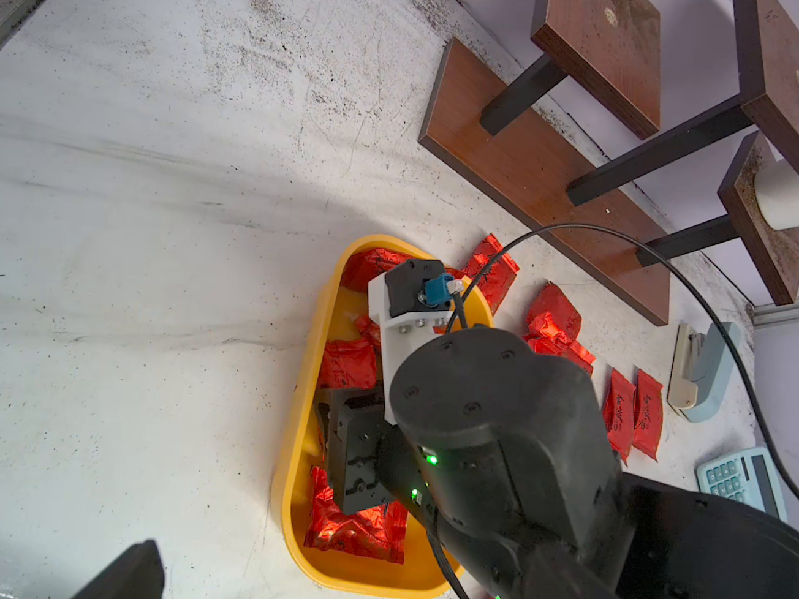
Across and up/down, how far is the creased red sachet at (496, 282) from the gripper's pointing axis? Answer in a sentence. In the gripper's own frame, pointing the fingers straight at the creased red sachet at (496, 282) calls for a shift of 15.8 centimeters right and 6.5 centimeters down.
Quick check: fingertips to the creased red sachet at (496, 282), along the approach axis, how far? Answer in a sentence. Moving straight along its axis, the tool tip reaches the level of the creased red sachet at (496, 282) after 35.6 centimeters.
